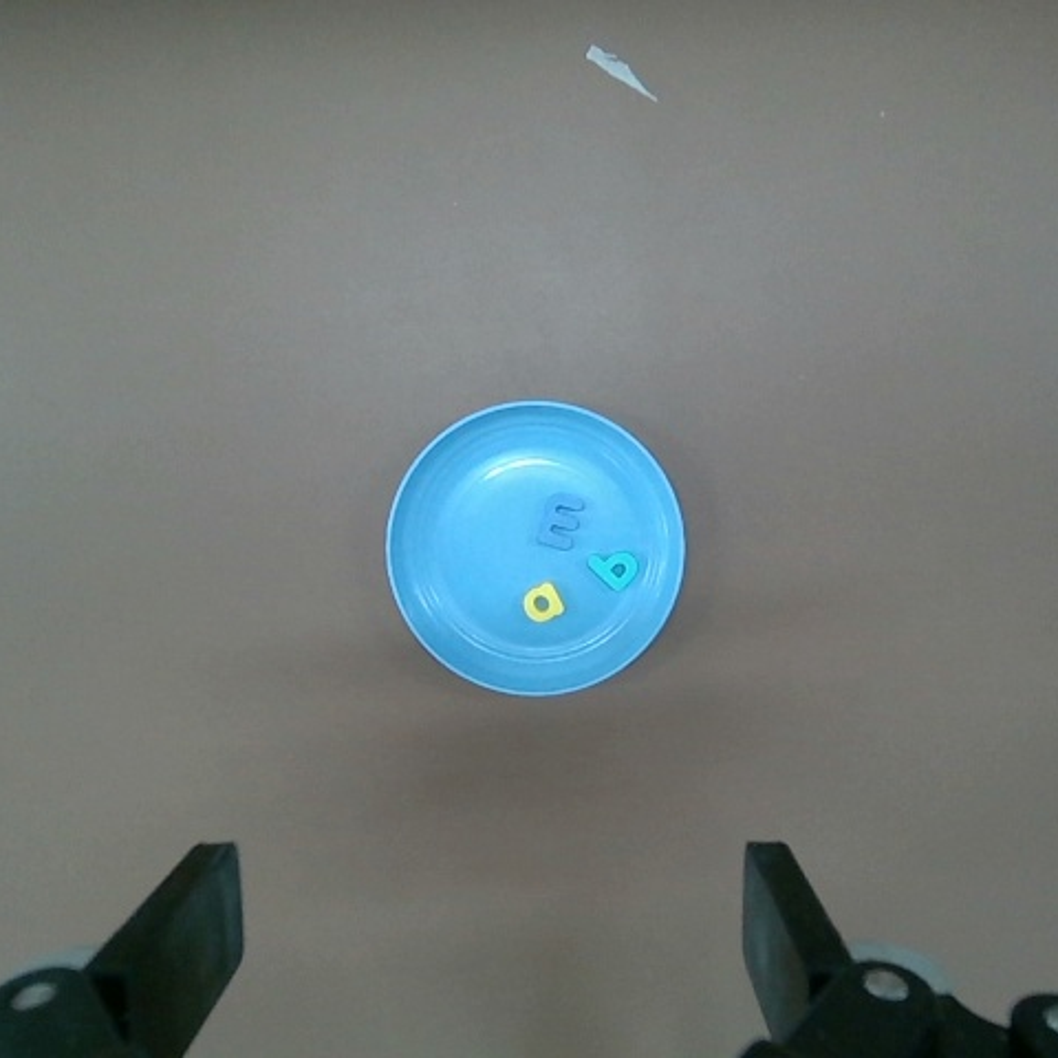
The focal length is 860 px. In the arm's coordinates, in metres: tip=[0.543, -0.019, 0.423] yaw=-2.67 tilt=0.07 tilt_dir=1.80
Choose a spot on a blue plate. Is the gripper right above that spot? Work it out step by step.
Blue plate: at (534, 534)
Where the gripper would land: (543, 535)
Offset right in the picture ≈ -0.006 m
Offset up in the picture ≈ 0.001 m
Picture right, in the arm's axes = (cos(yaw), sin(yaw)) = (cos(-2.67), sin(-2.67)) = (-0.891, -0.454)
Picture up, in the arm's axes = (-sin(yaw), cos(yaw)) = (0.454, -0.891)
Move = offset right × picture right + offset up × picture up = -0.006 × (-0.891, -0.454) + 0.001 × (0.454, -0.891) = (0.006, 0.002) m
Goal = tip + move = (0.543, -0.019) + (0.006, 0.002) = (0.549, -0.017) m
Length of the move = √(0.006² + 0.002²) = 0.006 m
Lined up (within 0.02 m)? 0.006 < 0.02, so yes
